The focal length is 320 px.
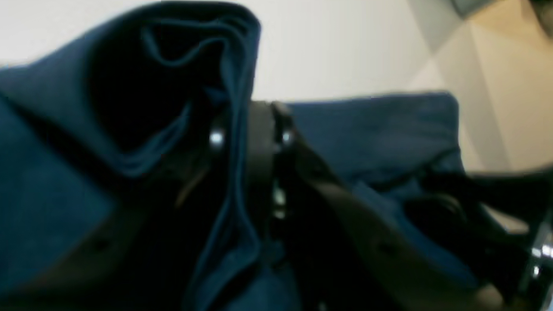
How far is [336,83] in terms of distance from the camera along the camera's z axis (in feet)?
1.039

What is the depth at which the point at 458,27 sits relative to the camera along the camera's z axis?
1.677 feet

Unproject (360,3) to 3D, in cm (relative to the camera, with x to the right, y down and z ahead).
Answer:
(9.8, -18.2, 39.0)

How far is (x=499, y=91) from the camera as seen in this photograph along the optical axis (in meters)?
0.513

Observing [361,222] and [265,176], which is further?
[265,176]

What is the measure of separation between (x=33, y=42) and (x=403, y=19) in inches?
16.44

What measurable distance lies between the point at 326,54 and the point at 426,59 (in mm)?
179

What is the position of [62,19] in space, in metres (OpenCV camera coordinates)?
(-0.138, -0.088, 0.193)

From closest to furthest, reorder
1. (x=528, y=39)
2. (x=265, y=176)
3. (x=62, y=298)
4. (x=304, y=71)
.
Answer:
(x=62, y=298)
(x=265, y=176)
(x=304, y=71)
(x=528, y=39)

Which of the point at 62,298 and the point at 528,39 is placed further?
the point at 528,39

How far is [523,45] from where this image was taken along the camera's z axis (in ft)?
2.077

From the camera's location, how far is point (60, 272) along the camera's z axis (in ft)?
0.177

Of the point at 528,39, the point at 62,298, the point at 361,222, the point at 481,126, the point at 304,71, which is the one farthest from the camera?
the point at 528,39

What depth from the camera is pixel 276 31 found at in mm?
294

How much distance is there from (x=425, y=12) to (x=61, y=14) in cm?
45.6

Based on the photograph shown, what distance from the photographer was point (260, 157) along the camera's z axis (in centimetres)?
10.1

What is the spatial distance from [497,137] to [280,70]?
346mm

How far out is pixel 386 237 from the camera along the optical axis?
7.0 cm

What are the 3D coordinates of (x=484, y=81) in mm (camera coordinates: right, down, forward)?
(300, -109, 499)

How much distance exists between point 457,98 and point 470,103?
3.0cm

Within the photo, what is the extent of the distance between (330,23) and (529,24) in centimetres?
58.4

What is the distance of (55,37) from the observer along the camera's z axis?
0.613ft

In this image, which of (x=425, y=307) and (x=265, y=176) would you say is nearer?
(x=425, y=307)
